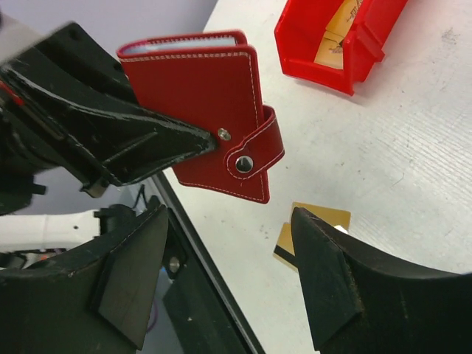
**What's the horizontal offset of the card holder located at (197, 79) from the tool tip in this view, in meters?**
For the card holder located at (197, 79): 0.016 m to the left.

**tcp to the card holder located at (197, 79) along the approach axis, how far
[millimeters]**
Something like 54 mm.

